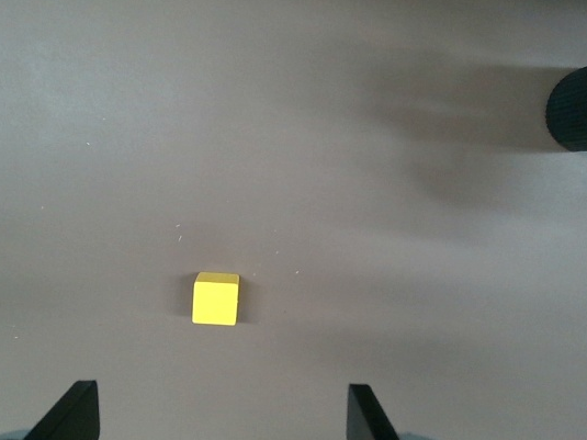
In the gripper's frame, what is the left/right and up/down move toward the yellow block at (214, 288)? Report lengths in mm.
Go 32 mm to the left and 30 mm down.

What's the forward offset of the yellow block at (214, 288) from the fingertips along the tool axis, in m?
Still 0.311 m.

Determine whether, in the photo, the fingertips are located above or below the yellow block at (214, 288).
The fingertips appear below the yellow block at (214, 288) in the photo.

